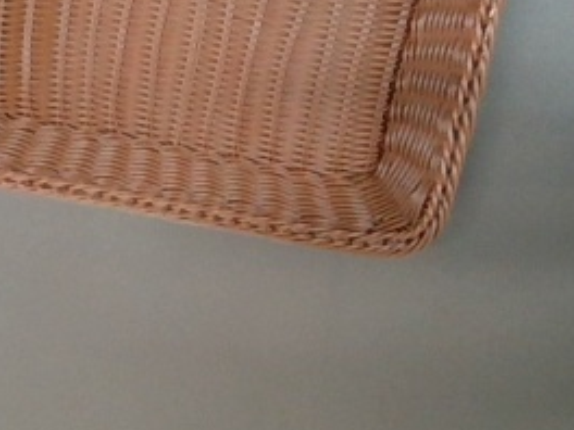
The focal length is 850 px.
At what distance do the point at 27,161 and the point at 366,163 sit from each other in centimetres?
22.9

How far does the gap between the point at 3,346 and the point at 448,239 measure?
0.331 metres

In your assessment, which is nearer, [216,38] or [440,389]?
[216,38]

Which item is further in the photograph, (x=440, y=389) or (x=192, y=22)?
(x=440, y=389)

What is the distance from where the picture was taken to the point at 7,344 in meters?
0.604

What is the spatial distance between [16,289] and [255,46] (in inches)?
9.60

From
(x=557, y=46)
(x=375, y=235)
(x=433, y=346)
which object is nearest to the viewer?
(x=375, y=235)

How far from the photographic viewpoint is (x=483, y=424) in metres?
0.661

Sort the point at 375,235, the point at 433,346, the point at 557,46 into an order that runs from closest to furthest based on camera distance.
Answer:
the point at 375,235
the point at 557,46
the point at 433,346

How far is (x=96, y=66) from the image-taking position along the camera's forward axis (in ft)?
1.816

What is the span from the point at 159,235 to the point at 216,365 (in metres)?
0.108

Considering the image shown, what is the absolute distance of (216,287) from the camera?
2.000 feet

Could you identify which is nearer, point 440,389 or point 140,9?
point 140,9

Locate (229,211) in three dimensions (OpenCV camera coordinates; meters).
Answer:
(-0.038, -0.002, 0.535)

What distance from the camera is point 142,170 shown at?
548mm

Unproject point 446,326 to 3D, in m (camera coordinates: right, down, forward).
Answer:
(0.112, 0.080, 0.637)

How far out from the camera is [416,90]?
1.840 feet

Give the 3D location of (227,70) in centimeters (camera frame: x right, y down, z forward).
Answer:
(-4.1, -9.7, 56.4)

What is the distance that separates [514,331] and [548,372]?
0.043 m

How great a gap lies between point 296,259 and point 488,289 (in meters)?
0.139

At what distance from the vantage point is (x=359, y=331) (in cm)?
63.1

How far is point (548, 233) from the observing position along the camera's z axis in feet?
2.054

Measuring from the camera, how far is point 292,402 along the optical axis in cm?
64.0
